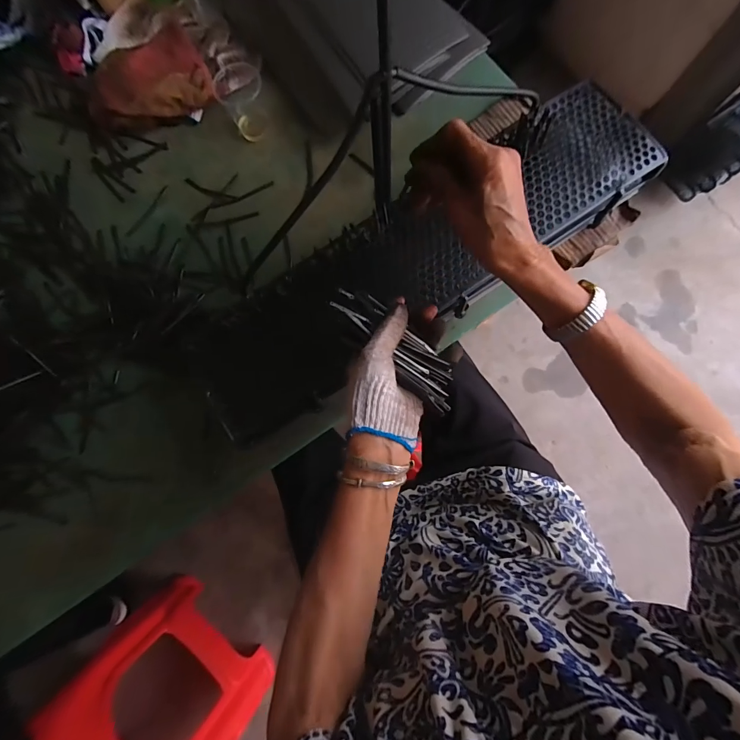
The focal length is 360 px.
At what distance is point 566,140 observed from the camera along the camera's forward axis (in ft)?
1.38

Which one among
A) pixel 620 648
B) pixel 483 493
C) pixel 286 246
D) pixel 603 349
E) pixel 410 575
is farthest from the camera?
pixel 286 246

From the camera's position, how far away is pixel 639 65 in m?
1.01

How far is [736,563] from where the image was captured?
0.21 m

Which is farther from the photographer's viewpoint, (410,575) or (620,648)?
(410,575)

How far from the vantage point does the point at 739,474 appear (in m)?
0.24

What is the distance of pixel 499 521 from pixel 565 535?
0.07 m

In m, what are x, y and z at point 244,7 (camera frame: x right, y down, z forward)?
(-0.198, -0.571, 0.562)

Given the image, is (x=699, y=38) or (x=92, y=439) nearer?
(x=92, y=439)

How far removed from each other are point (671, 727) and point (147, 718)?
137.9 centimetres

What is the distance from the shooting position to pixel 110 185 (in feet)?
1.79

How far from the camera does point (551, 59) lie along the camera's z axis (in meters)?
1.20

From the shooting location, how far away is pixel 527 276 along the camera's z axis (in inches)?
11.82

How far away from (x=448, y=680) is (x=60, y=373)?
57.0 cm

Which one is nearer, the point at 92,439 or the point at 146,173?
the point at 92,439

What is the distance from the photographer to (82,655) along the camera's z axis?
0.94 meters

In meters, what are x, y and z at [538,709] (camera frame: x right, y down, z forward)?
(0.091, 0.183, 0.191)

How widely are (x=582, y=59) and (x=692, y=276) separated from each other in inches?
30.21

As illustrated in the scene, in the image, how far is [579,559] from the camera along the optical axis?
1.193 ft

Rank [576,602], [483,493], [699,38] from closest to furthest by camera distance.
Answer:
[576,602] < [483,493] < [699,38]

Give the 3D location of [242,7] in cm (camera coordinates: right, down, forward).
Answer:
(-20.0, -57.2, 56.2)

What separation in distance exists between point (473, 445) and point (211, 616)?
0.97 m

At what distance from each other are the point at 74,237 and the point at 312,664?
636 mm
